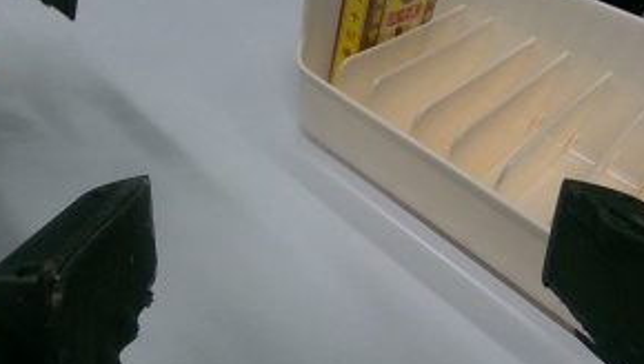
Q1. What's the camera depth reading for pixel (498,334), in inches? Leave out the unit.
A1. 8.8

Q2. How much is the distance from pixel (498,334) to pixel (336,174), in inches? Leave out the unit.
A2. 4.8

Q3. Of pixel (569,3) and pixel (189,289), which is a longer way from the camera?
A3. pixel (569,3)

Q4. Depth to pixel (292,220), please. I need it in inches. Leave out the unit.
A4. 10.1

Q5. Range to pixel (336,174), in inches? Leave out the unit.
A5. 11.3

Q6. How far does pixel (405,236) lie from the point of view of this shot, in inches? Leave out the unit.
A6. 10.2

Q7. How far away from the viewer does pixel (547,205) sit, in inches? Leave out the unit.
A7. 11.1

